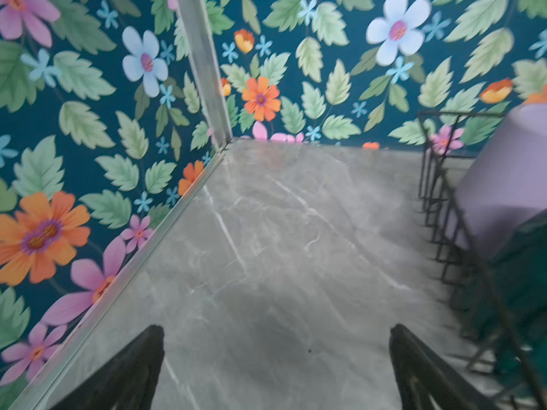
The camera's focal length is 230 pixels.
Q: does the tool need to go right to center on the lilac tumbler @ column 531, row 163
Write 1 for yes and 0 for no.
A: 1
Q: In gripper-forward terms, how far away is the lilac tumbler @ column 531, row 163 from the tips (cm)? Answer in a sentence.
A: In the pointing direction, the distance still to close between the jaws and the lilac tumbler @ column 531, row 163 is 12.0 cm.
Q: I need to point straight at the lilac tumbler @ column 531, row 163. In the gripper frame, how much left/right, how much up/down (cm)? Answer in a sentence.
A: The alignment correction needed for the lilac tumbler @ column 531, row 163 in gripper coordinates is 21.1 cm to the right and 3.4 cm up.
